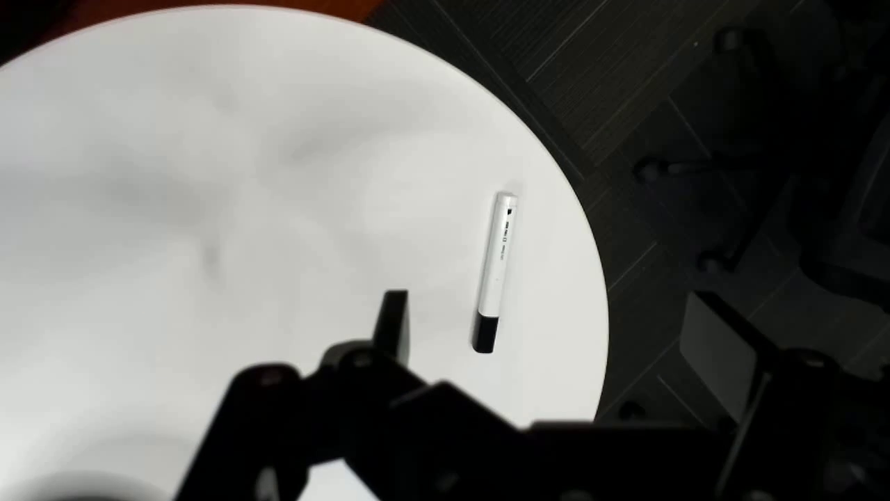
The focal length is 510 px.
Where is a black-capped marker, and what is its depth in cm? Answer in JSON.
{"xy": [496, 267], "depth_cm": 42.6}
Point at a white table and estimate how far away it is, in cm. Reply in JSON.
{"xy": [313, 223], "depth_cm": 39.8}
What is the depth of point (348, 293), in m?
0.42
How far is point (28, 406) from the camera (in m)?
0.38
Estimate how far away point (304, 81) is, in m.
0.37
